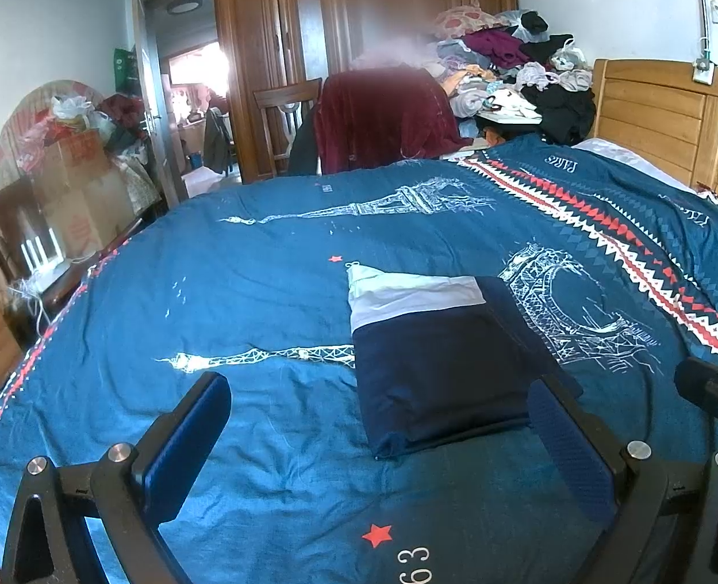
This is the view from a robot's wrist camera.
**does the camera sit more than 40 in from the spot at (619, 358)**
Nope.

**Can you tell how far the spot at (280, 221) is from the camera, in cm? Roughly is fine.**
97 cm.

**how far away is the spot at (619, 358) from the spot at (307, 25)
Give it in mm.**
2247 mm.

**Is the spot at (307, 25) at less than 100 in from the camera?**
Yep.

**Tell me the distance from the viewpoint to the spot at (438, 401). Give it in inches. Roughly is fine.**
15 in.

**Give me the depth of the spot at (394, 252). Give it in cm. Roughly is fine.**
74 cm.

